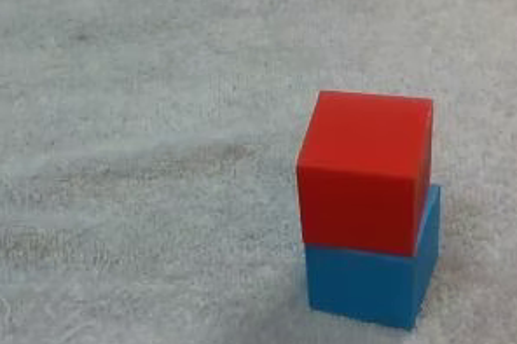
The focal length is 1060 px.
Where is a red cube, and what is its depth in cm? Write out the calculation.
Position in the image: (364, 166)
Edges: (356, 249), (370, 94)
Apparent size = √((370 - 356)² + (249 - 94)²) = 156 px
Actual size ≈ 5.4 cm
Distance from the camera = focal length · actual size / apparent size = 1060 · 5.4 / 156 = 36.7 cm
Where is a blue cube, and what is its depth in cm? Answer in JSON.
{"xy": [379, 288], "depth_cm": 38.4}
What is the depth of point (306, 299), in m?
0.41
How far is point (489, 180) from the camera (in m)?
0.44
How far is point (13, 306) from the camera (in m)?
0.43
